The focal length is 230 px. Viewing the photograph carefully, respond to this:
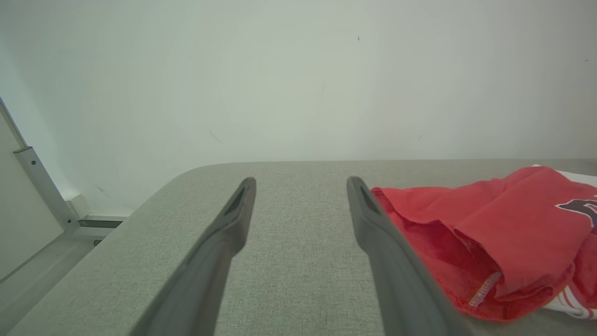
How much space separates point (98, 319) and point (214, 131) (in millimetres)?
525

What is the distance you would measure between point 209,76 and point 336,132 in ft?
1.227

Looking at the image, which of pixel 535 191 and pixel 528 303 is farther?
pixel 535 191

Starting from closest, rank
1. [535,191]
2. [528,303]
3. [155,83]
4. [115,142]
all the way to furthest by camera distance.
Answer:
[528,303], [535,191], [155,83], [115,142]

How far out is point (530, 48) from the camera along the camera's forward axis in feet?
1.638

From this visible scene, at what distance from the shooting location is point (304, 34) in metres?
0.531

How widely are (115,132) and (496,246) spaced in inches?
36.04

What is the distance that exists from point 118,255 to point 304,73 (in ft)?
1.732

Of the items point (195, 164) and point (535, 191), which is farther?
point (195, 164)

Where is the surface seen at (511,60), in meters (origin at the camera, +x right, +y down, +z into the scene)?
(0.518, -0.285, 0.515)

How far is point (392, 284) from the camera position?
7.4 centimetres

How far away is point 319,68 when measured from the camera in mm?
561

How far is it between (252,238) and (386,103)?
495 millimetres

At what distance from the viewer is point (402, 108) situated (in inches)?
23.05

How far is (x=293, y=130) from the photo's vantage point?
0.637 metres

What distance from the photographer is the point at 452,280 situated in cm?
21.7

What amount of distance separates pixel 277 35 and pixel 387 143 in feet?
1.313

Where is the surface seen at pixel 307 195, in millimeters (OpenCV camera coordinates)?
(15, 27, 363)

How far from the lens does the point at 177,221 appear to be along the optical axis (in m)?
0.339

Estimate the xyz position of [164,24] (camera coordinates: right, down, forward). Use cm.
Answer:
(-33.1, -38.4, 54.6)

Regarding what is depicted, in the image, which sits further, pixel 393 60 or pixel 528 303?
pixel 393 60

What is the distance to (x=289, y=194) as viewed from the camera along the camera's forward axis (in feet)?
1.216

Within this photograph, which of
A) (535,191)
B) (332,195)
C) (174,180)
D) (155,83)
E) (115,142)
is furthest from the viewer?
(115,142)
